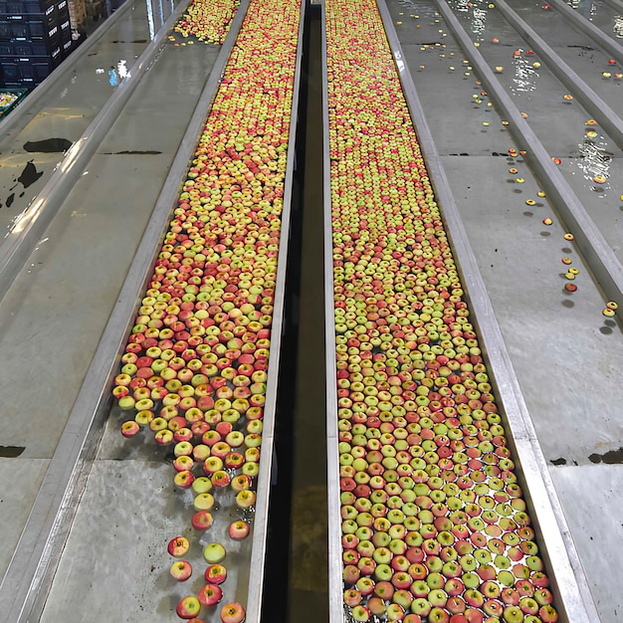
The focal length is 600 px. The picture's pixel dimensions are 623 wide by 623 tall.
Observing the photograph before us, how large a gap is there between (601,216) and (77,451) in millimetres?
3783

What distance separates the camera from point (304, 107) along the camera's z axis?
6.29 meters

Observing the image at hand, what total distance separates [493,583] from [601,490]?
740 millimetres

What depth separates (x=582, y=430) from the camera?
282cm

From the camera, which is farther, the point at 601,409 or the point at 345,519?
the point at 601,409

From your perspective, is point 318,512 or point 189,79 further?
point 189,79

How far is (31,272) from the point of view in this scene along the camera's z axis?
365 centimetres

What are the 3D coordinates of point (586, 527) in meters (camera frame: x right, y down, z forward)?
(1.12, 0.88, 2.42)

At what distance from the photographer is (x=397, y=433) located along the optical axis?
8.80 ft

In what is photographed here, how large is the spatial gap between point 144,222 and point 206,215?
42cm

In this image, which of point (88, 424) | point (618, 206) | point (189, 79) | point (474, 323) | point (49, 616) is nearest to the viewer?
point (49, 616)

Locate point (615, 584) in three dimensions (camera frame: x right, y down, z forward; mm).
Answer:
(1143, 1027, 2238)

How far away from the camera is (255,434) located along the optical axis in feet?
8.72

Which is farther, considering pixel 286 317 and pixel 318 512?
pixel 286 317

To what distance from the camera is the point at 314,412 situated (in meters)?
3.29

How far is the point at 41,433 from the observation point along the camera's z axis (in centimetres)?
271

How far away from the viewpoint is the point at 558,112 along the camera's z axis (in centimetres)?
580

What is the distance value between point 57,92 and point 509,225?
4529mm

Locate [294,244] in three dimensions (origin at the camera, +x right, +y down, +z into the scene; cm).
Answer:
(-13, -49, 437)

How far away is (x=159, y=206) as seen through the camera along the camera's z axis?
165 inches

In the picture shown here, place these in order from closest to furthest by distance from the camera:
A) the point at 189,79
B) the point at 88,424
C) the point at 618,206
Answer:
the point at 88,424, the point at 618,206, the point at 189,79

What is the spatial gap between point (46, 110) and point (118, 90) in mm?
735

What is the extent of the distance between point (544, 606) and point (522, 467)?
58 cm
